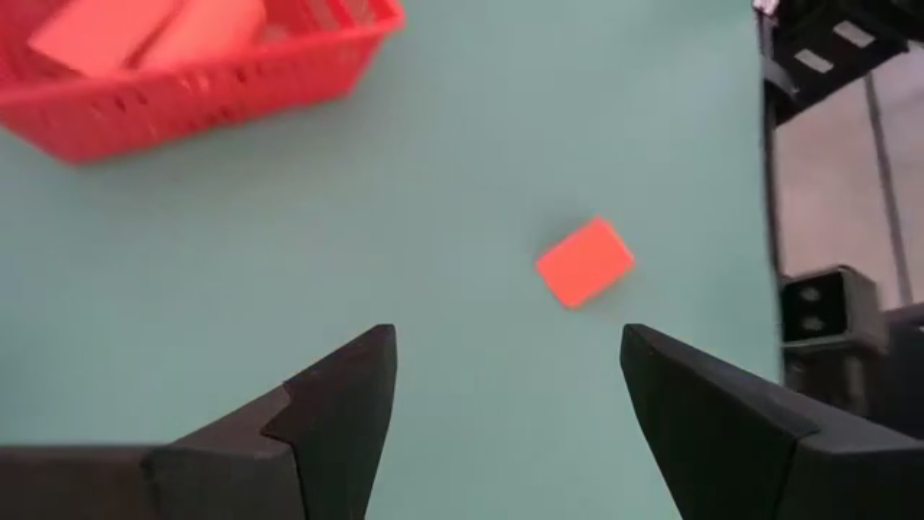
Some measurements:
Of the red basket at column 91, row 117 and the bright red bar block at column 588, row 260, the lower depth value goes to the red basket.
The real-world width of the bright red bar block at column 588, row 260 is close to 4 centimetres.
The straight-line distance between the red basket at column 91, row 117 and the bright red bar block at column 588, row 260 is 21 centimetres.
